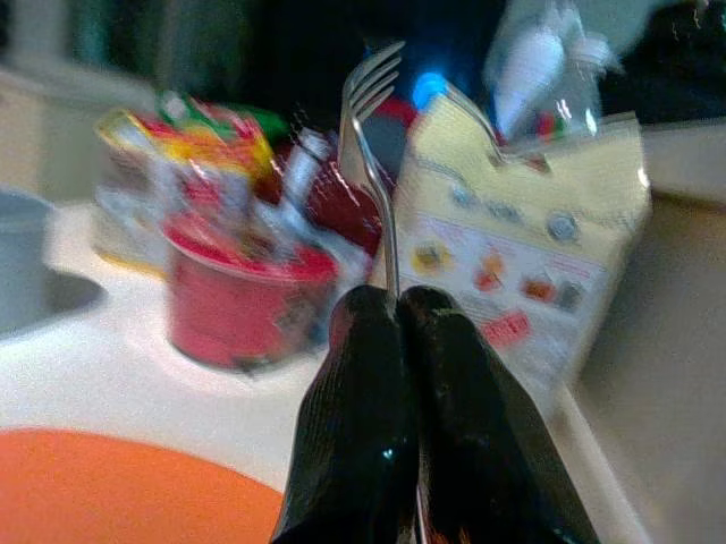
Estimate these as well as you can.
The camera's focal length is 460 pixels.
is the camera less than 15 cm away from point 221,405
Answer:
no
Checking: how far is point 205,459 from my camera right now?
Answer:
Somewhere near 23.9 cm.
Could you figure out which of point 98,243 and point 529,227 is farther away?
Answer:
Point 98,243 is the farther one.
